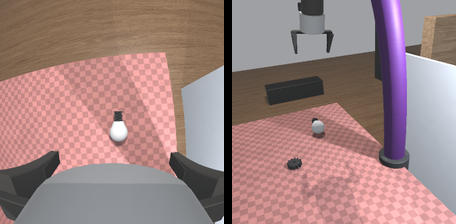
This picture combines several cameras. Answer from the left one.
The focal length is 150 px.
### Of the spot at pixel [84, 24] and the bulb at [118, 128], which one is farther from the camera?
the spot at pixel [84, 24]

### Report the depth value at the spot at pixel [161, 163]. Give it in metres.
0.393 metres

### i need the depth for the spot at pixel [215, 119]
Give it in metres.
0.653 metres

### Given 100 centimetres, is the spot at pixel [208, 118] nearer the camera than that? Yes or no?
yes

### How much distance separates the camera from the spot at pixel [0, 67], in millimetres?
1345 millimetres

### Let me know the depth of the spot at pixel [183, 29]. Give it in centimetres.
115.4 centimetres

